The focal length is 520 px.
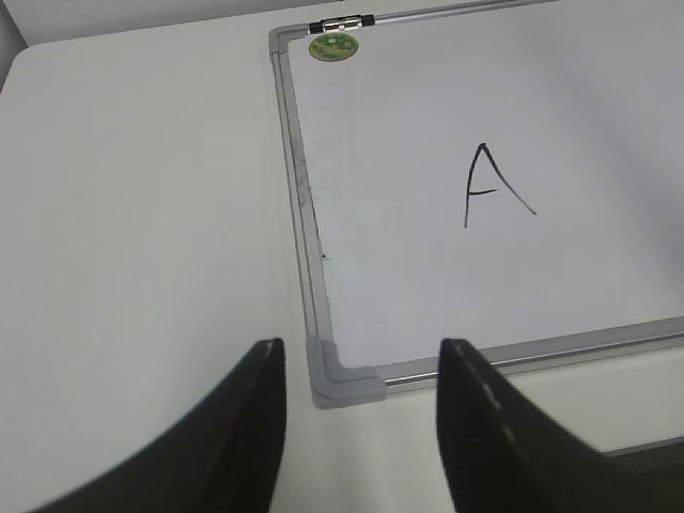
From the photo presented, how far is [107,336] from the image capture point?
0.383 m

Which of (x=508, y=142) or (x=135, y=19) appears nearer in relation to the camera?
(x=508, y=142)

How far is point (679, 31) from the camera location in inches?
22.53

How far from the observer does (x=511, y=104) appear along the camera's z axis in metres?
0.513

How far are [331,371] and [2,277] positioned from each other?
27.8 centimetres

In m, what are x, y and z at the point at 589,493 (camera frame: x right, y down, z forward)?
(0.030, 0.031, 0.065)

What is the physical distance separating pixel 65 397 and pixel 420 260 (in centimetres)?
26.6

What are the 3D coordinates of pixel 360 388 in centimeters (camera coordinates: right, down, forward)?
(1.2, 9.7, 34.3)

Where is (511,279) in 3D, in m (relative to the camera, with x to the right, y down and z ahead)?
(0.125, 0.030, 0.389)

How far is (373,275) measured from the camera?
1.311 feet

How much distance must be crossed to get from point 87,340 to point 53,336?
26 millimetres

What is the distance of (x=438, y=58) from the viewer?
0.570 meters

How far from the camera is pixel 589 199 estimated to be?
1.417ft

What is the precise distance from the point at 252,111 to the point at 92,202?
17.6 cm

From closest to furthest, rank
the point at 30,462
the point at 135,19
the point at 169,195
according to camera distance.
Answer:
1. the point at 30,462
2. the point at 169,195
3. the point at 135,19

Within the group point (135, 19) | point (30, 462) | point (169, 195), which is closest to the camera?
point (30, 462)

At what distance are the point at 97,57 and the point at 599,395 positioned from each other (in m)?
0.615

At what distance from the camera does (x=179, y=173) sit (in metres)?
0.487

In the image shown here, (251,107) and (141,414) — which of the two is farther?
(251,107)

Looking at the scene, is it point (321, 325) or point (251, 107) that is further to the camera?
point (251, 107)

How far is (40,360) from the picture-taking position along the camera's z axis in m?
0.374

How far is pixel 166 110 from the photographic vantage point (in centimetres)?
54.6
